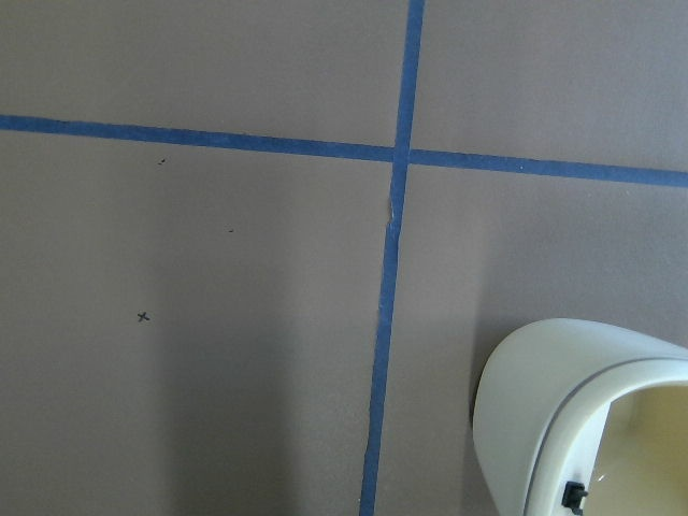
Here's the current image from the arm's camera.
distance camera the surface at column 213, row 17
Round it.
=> 13 in from the camera.
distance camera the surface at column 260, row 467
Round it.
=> 14 in from the camera.
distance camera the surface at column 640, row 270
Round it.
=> 13 in from the camera.
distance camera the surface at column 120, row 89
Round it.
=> 13 in from the camera.
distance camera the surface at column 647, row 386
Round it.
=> 8 in from the camera.
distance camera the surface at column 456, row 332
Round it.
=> 14 in from the camera.
